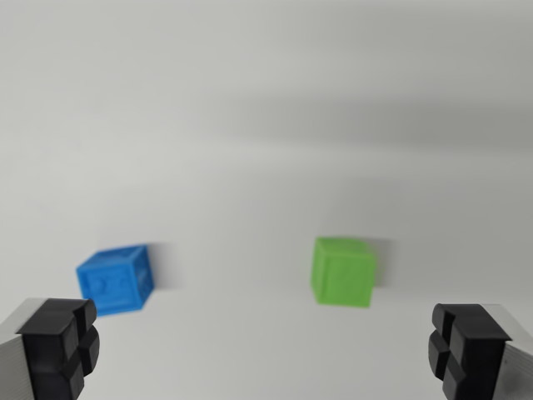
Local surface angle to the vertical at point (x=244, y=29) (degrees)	90
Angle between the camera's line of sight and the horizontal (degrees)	79
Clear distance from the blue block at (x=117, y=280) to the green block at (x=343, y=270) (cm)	17
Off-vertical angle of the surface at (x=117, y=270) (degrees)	89
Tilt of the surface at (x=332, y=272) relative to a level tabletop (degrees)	2
